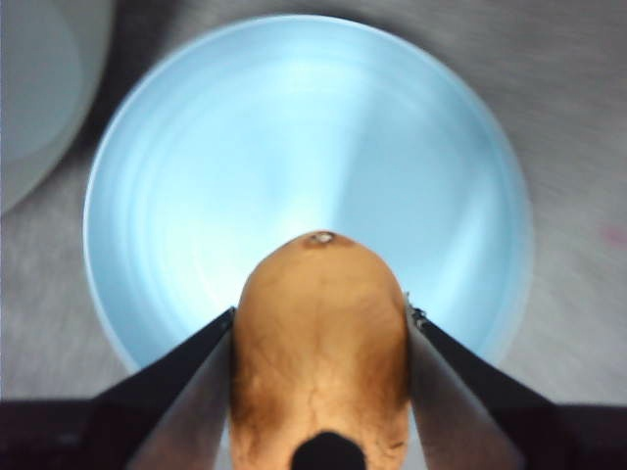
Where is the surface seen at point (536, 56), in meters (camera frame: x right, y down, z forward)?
(0.105, -0.087, 0.218)

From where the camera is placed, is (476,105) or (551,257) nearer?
(476,105)

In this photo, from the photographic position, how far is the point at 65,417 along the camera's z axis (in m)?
0.055

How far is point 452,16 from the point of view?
0.702 ft

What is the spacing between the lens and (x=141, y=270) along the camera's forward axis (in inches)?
8.69

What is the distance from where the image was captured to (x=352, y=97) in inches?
8.25

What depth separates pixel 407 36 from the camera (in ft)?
0.704

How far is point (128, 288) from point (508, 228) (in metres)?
0.187

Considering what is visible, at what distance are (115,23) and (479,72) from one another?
0.176m

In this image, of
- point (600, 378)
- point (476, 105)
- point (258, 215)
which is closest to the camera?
point (476, 105)

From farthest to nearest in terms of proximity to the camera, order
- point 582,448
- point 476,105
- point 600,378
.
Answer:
point 600,378
point 476,105
point 582,448

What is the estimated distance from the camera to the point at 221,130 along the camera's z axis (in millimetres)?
211

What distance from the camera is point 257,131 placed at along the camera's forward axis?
21.3 centimetres

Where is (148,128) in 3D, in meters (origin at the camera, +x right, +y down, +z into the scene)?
(-0.079, -0.048, 0.202)

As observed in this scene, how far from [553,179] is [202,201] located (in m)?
0.179

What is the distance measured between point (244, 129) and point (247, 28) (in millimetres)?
44

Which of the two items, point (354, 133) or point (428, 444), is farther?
point (354, 133)

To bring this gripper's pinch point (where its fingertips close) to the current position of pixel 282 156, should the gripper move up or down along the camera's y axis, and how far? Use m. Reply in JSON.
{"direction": "up", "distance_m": 0.064}

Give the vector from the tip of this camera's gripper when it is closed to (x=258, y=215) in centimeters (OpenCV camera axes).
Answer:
(-3.2, -3.5, 8.8)

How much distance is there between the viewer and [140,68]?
0.213 m

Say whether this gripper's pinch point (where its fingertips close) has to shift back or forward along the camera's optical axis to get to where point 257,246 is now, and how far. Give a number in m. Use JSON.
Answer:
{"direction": "forward", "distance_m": 0.091}

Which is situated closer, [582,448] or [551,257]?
[582,448]

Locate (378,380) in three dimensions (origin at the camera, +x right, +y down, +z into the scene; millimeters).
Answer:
(13, 33, 100)

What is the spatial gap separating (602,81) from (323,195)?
0.491 ft

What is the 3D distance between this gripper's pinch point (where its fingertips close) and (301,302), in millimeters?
36

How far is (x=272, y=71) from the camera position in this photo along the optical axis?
202mm

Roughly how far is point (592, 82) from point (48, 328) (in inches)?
12.05
